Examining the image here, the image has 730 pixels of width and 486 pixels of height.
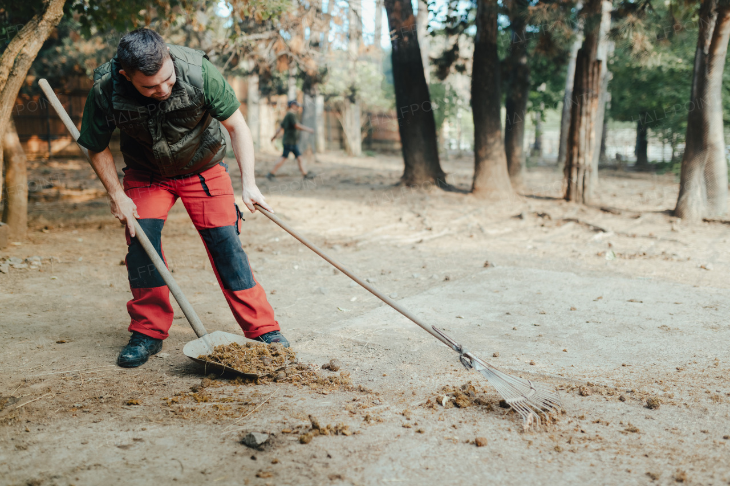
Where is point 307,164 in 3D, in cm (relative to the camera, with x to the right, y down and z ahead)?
(-174, -237, 1644)

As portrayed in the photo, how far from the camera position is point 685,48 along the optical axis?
13.5 metres

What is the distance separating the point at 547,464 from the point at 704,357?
1.58m

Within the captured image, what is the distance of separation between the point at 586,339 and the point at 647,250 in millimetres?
3098

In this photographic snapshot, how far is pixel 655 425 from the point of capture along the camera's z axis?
228 cm

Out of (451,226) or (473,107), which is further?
(473,107)

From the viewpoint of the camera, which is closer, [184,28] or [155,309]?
[155,309]

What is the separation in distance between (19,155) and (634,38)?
26.3 feet

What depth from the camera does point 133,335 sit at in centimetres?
303

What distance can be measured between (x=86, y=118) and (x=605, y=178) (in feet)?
43.2

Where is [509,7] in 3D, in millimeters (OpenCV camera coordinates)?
(2165, -3540, 8219)

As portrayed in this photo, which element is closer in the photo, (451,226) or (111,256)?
(111,256)

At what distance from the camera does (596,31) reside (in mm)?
8008

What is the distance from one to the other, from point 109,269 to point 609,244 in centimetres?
522

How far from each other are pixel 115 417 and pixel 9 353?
1189 mm

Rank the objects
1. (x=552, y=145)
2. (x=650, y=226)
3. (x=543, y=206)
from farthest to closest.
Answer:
(x=552, y=145) > (x=543, y=206) > (x=650, y=226)

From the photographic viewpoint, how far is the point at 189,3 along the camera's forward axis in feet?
20.4

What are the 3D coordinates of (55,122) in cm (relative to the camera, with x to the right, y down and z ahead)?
(-816, -319, 1441)

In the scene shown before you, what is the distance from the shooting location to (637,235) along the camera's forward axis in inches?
264

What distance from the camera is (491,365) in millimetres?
2715

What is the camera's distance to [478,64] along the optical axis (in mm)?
9062

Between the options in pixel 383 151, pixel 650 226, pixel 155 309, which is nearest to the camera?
pixel 155 309

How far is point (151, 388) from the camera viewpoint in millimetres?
2652
